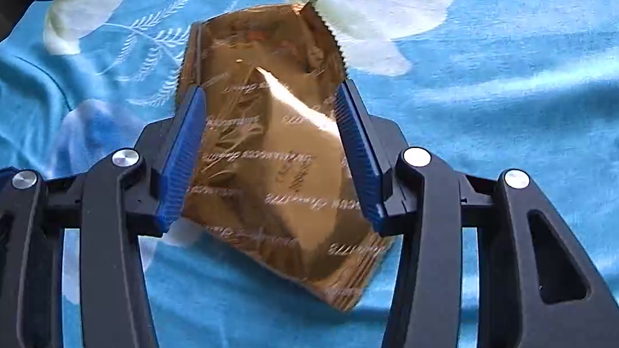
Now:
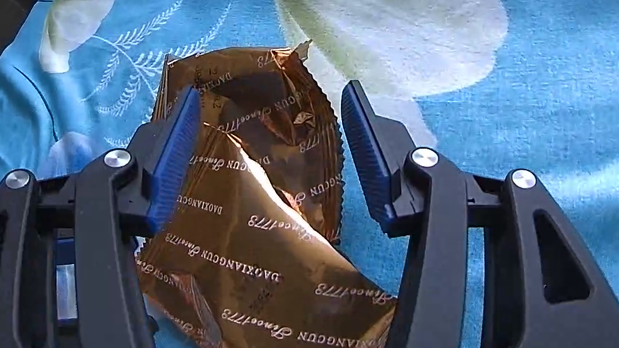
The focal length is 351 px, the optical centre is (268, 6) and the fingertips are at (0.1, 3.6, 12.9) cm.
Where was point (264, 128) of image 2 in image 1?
[284, 61]
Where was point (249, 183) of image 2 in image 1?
[278, 95]
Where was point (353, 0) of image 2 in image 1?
out of view
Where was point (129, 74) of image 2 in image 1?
[149, 48]
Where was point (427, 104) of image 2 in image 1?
[401, 42]
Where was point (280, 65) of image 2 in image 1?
[297, 12]
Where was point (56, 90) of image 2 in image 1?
[68, 69]
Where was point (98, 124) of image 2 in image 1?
[119, 90]
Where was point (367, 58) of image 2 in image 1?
[356, 17]
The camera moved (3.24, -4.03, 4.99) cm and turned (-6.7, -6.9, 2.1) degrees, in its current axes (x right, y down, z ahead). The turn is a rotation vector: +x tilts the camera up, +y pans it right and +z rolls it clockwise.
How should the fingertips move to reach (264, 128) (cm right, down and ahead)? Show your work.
Same point in image 1: (284, 61)
Lens distortion: small
Without the rotation = (284, 61) rotated by (6.7, 6.9, -2.1) degrees = (328, 19)
Shift in y = 19 − 128 = -109 px
Pixels from centre = 19 − 6 = 13 px
Depth = (focal length × move down − pixels from centre × move ahead) ÷ shift = (351 × (-4.03) − 13 × 4.99) ÷ (-109) = (-1414.53 − 64.87) ÷ (-109) = -1479.4 ÷ (-109) = 13.6 cm
Right of the camera ≈ -0.2 cm
Down from the camera ≈ 4.9 cm
Offset = (right, down, depth) − fingertips = (-0.2, 4.9, 13.6) − (0.1, 3.6, 12.9) = (-0.3, 1.3, 0.7) cm
Between the fingers? maybe
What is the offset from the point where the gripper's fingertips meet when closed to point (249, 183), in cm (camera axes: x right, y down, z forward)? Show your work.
Same point in image 1: (278, 95)
Lens distortion: too large to triangulate
Depth ≈ 11.3 cm
Right of the camera ≈ -0.7 cm
Down from the camera ≈ 6.3 cm
Offset = (right, down, depth) − fingertips = (-0.7, 6.3, 11.3) − (0.1, 3.6, 12.9) = (-0.8, 2.7, -1.6) cm
Between the fingers? no
